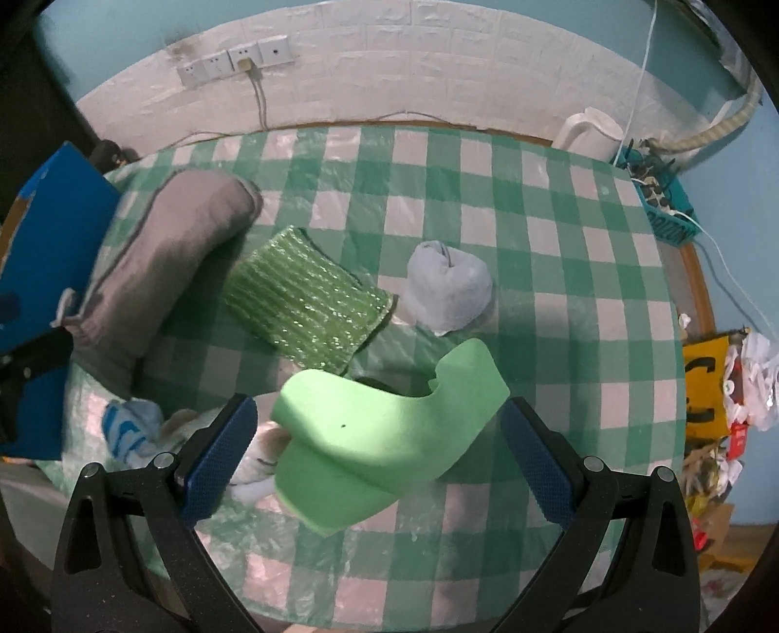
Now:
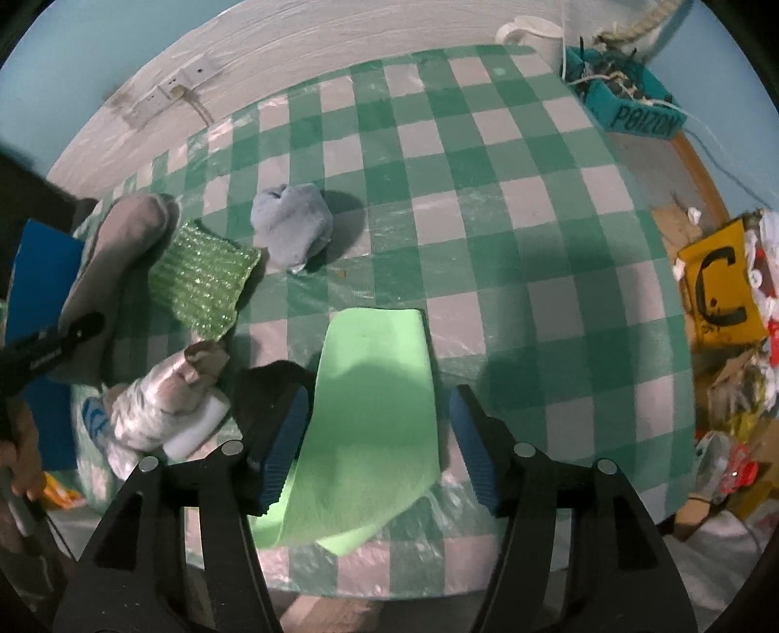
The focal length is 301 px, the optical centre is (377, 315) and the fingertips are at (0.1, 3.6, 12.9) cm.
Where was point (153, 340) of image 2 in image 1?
[215, 352]
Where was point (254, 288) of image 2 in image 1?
[376, 334]
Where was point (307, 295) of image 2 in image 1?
[436, 357]
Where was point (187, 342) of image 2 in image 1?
[275, 371]
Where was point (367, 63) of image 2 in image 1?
[503, 135]
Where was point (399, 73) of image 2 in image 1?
[532, 162]
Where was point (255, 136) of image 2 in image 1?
[385, 164]
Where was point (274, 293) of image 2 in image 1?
[398, 346]
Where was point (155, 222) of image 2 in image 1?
[242, 212]
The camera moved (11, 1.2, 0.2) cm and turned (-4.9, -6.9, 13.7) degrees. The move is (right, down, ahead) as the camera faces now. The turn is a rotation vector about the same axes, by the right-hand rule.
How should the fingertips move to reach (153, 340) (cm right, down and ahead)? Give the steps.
Match in image 1: (215, 352)
Lens distortion: too large to triangulate
Depth by eye: about 20.9 cm
Right of the camera: about -19.6 cm
Down from the camera: about 2.2 cm
Offset = (right, down, depth) - fingertips = (-19.6, 2.2, 20.9) - (0.1, 3.6, 12.9) = (-19.7, -1.4, 8.0) cm
Between the fingers? no
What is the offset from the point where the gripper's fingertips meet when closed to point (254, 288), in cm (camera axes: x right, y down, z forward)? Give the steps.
Match in image 1: (376, 334)
Lens distortion: small
Without the rotation = (376, 334) rotated by (4.9, 6.9, -13.7) degrees = (414, 304)
Disparity in x = 414 - 254 = 160 px
Pixels from centre = 414 - 377 = 37 px
Depth = (focal length * move right - pixels from centre * move ahead) / disparity = (301 * 11 - 37 * 0.2) / 160 = (3311 - 7.4) / 160 = 3303.6 / 160 = 20.6 cm
Right of the camera: about -8.9 cm
Down from the camera: about -2.0 cm
Offset = (right, down, depth) - fingertips = (-8.9, -2.0, 20.6) - (0.1, 3.6, 12.9) = (-9.0, -5.6, 7.7) cm
Between the fingers? no
